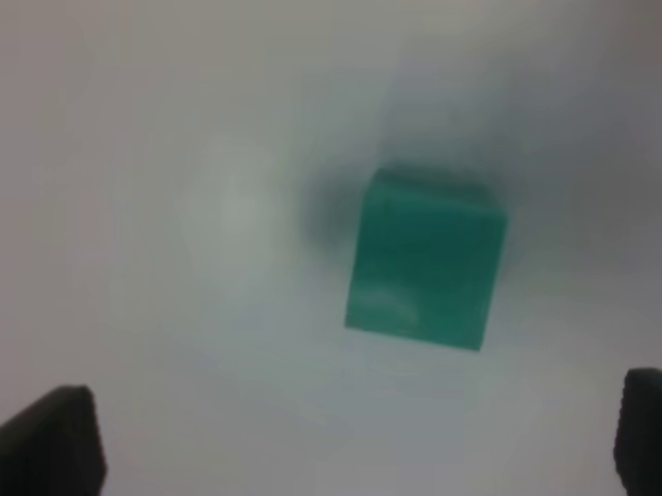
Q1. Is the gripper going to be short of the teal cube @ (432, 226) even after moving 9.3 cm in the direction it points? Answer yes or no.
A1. No.

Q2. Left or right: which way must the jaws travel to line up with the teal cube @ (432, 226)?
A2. Right.

